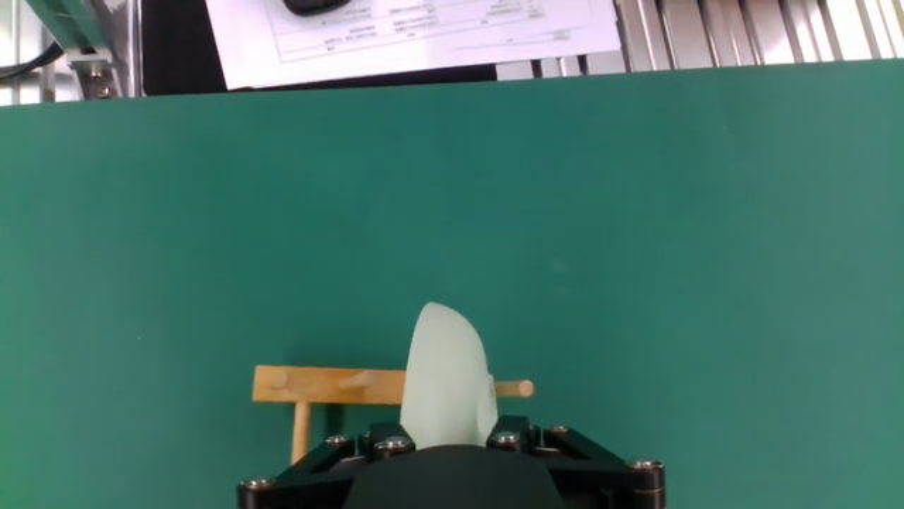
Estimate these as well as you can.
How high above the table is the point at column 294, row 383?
roughly 2.3 in
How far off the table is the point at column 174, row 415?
roughly 0.0 in
